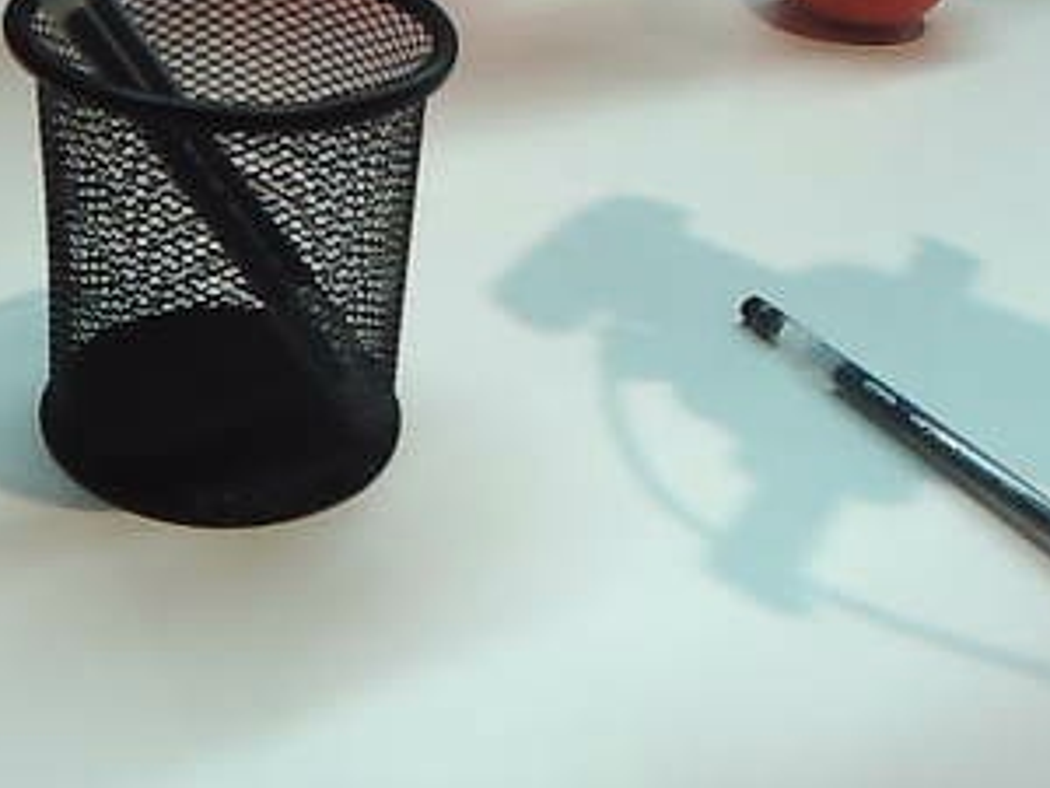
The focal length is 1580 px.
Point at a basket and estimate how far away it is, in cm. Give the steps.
Location: (236, 239)
Edge pixels: (47, 234), (411, 234)
Size in pixels = 411 − 47 = 364 px
Physical size ≈ 7.5 cm
Depth = focal length × physical size / size in pixels = 1580 × 7.5 / 364 = 32.6 cm
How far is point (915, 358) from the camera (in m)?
0.419
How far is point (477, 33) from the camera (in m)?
0.577
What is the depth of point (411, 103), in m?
0.304
